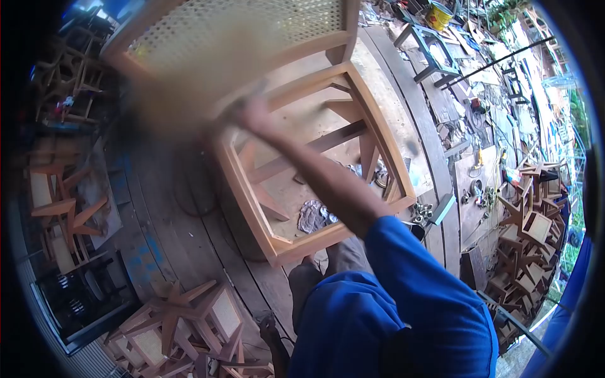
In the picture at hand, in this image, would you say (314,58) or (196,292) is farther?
(196,292)

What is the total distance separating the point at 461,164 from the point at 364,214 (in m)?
1.964

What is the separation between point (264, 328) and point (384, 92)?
4.211 ft

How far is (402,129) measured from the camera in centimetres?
93.5

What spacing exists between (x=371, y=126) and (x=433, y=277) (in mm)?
445

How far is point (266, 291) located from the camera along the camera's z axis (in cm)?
148.5

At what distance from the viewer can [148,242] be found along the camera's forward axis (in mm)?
1562

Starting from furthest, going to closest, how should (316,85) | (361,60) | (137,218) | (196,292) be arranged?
(137,218) → (196,292) → (361,60) → (316,85)

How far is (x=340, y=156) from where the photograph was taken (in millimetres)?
979

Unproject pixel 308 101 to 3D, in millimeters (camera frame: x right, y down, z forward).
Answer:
(27, -482, 943)

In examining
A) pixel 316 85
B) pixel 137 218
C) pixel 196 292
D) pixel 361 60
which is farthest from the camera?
pixel 137 218

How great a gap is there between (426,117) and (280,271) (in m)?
1.772

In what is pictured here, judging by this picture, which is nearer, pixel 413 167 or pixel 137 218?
pixel 413 167

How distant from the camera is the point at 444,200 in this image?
137.7 cm

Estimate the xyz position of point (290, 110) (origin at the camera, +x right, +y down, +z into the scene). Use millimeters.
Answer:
(-68, -434, 957)

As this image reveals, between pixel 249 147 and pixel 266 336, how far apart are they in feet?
2.452

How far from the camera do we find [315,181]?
32.2 cm

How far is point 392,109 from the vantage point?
925 millimetres

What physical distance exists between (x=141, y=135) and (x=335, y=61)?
75.56 inches

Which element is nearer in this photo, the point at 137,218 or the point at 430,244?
the point at 430,244

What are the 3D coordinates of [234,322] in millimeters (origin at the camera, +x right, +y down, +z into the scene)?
(-618, 1172, 1379)

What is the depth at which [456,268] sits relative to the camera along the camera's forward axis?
60.38 inches

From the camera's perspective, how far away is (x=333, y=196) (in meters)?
0.309
